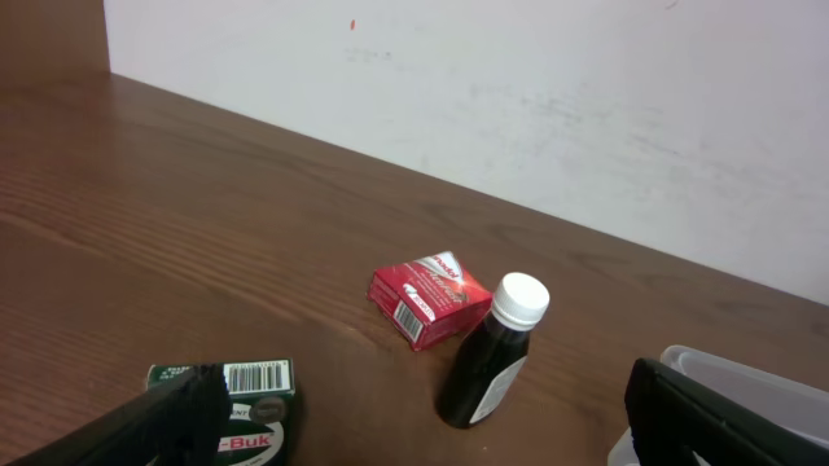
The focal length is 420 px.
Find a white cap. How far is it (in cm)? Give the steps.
Position in the image: (522, 300)
Edges: (507, 326), (532, 277)
Apparent size = sqrt((532 - 507)^2 + (326 - 277)^2) = 55 px
Actual size ≈ 3.3 cm
Distance = focal length * actual size / apparent size = 420 * 3.3 / 55 = 25.2 cm
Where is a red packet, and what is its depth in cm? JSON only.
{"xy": [428, 300], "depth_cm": 33.0}
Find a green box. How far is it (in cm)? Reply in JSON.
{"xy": [253, 401], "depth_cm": 20.2}
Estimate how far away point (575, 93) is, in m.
0.55
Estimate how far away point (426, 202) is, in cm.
56.3
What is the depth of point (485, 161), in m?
0.61
